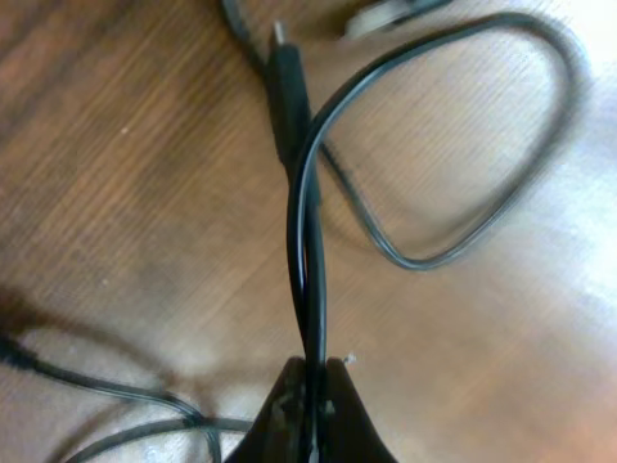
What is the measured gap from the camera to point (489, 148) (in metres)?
0.13

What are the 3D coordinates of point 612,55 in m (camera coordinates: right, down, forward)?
(0.097, -0.056, 0.127)

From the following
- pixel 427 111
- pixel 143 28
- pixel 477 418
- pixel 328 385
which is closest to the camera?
pixel 328 385

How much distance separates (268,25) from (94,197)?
63 millimetres

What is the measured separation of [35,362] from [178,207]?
0.06 m

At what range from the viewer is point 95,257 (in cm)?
11.6

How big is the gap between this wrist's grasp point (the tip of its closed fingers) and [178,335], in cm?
5.4

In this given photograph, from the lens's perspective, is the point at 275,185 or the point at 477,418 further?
the point at 477,418

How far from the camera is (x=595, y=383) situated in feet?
0.58

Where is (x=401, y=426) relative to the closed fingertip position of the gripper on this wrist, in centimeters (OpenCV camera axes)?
(3.4, 4.2, 6.6)

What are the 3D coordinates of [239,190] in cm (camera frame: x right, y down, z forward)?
(-1.9, -1.1, 11.8)

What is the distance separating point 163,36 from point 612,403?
0.23 meters

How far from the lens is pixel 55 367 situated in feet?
0.41

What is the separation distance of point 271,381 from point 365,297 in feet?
0.14

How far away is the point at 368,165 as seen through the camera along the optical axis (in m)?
0.12

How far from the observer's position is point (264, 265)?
127 millimetres

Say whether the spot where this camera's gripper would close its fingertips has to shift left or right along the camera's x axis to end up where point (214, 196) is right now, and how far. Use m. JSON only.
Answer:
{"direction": "left", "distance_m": 0.029}

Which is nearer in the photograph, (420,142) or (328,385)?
(328,385)

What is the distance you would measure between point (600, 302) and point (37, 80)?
0.20 metres

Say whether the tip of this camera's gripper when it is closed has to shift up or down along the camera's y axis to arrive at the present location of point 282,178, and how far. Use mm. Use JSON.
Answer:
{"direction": "up", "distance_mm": 49}

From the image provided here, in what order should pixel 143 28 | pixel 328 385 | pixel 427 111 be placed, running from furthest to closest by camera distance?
1. pixel 427 111
2. pixel 143 28
3. pixel 328 385

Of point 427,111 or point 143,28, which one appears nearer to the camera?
point 143,28

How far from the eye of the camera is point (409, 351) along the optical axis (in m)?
0.15

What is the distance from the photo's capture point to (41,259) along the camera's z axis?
0.373ft

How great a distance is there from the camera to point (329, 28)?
109mm

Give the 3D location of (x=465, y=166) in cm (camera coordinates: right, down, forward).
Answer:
(5.0, -2.0, 13.0)
